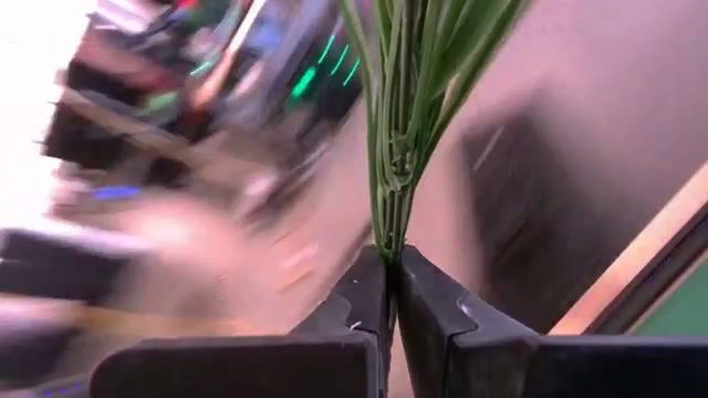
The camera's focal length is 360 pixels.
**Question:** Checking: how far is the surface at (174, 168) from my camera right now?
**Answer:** 268.0 centimeters

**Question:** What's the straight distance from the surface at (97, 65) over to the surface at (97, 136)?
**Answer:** 48.0 centimeters

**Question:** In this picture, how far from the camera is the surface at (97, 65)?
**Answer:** 232.7 centimeters

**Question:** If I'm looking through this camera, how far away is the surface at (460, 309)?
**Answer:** 6.7 centimeters

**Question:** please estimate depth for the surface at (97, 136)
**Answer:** 249.1 centimeters

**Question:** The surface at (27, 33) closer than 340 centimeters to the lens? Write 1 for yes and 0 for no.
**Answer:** 1

